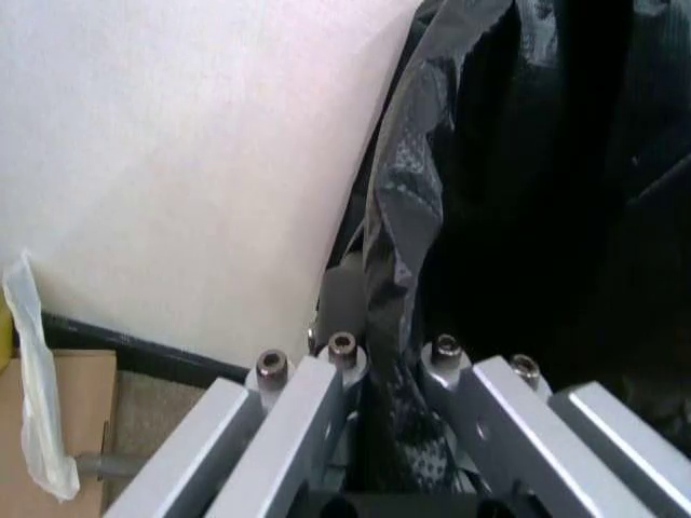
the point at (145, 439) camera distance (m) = 0.438
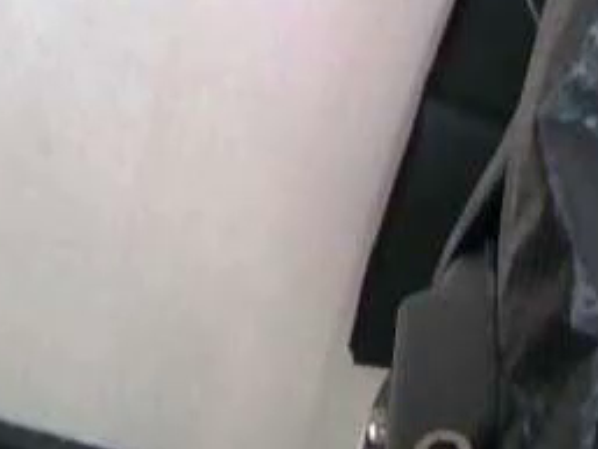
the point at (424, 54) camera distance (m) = 0.349
